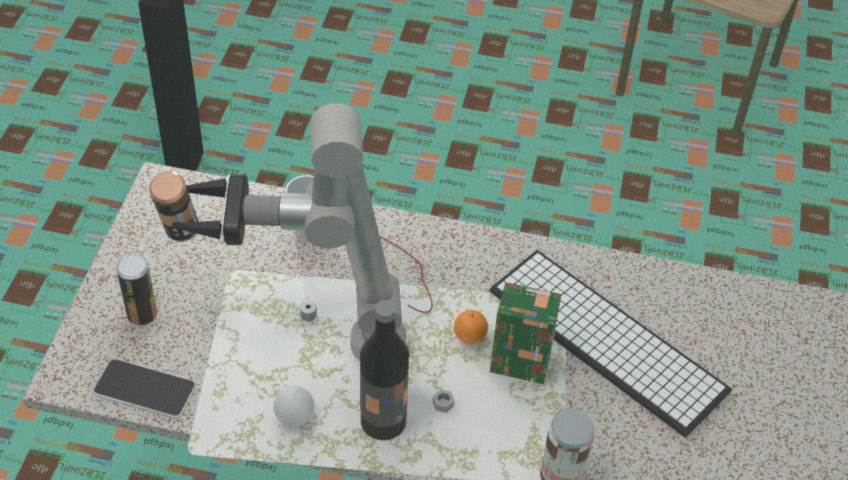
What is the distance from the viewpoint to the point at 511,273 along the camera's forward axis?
91.36 inches

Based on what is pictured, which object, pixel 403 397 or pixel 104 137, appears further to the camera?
pixel 104 137

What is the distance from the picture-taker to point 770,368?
2.220 metres

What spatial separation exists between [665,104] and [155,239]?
2109 mm

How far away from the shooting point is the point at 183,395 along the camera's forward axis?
83.99 inches

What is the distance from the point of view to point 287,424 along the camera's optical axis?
2.080 metres

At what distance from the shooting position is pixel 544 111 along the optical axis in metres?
3.975

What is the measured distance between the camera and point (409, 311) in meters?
2.274

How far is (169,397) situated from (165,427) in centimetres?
5.4

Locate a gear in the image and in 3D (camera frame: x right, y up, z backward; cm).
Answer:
[308,310], at (-20.0, -12.2, -223.7)

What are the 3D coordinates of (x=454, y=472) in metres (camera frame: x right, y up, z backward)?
(0.049, -0.372, -2.062)

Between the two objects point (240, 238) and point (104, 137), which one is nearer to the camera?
point (240, 238)

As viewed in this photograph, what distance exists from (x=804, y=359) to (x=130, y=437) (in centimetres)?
168.2

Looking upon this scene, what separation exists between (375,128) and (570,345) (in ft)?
5.919

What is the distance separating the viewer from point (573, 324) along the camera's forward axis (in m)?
2.249

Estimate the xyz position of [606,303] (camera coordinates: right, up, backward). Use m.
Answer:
(0.323, -0.112, -2.279)

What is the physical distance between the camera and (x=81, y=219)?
3619mm

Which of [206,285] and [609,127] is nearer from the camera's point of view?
[206,285]

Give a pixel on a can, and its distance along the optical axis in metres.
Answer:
(173, 204), 1.864 metres
